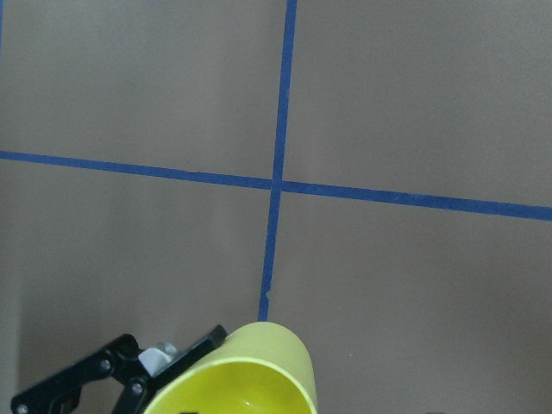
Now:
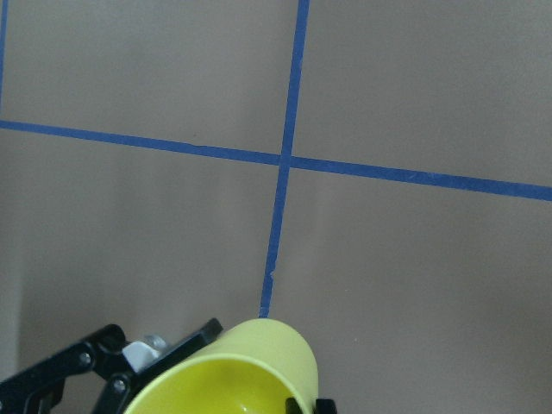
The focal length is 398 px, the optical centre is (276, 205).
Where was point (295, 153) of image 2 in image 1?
[286, 177]
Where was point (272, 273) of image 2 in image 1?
[267, 294]
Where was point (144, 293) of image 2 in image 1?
[142, 317]
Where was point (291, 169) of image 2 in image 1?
[282, 193]
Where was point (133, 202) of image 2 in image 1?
[129, 228]
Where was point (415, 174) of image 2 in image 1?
[400, 195]
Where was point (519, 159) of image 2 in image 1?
[496, 180]
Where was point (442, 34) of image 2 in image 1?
[419, 64]
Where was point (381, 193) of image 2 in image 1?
[369, 214]
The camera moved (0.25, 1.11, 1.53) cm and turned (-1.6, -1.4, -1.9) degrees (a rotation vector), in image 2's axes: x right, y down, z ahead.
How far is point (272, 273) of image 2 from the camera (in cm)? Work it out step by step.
Same point in image 1: (267, 294)
Lens distortion: small
Without the rotation = (267, 294) rotated by (1.6, 1.4, 1.9) degrees = (274, 282)
Parallax in y = 282 − 273 = 9 px, too small to triangulate
Depth by eye ≈ 36.8 cm
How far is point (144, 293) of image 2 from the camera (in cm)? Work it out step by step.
Same point in image 1: (142, 317)
Lens distortion: small
Without the rotation = (142, 317) rotated by (1.6, 1.4, 1.9) degrees = (150, 300)
Parallax in y = 300 − 293 = 7 px, too small to triangulate
Depth by eye ≈ 42.4 cm
